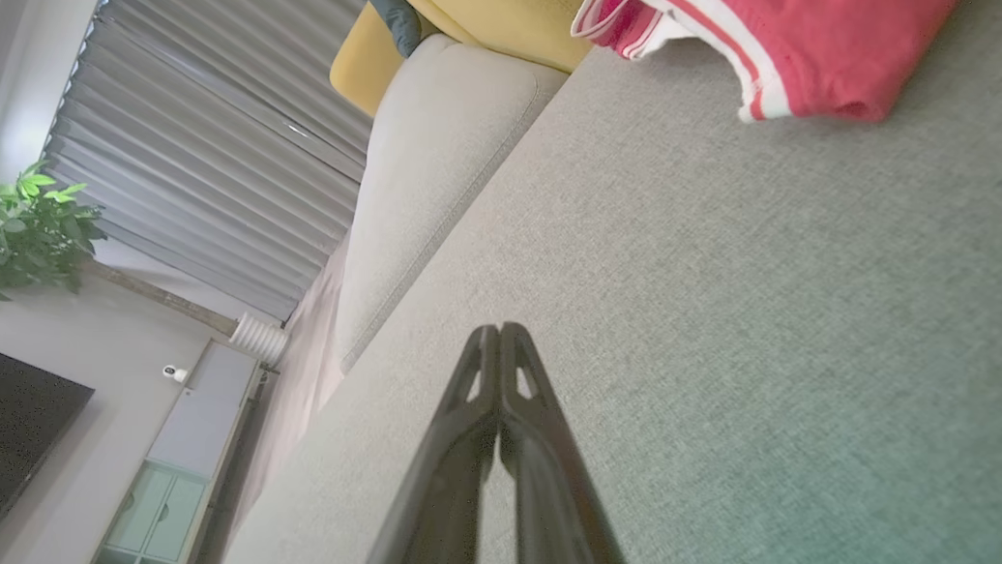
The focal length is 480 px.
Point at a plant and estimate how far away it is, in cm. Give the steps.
Pixel: (30, 228)
Opposite edges: (13, 185), (55, 288)
Size in pixels = sqrt((55 - 13)**2 + (288 - 185)**2) = 111 px
Real size ~ 64.7 cm
Distance from the camera = focal length * real size / size in pixels = 480 * 64.7 / 111 = 279.8 cm
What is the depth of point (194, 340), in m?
3.342
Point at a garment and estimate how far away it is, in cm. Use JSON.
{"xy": [805, 2], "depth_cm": 15.2}
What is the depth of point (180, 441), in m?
2.446
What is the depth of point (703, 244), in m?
0.180
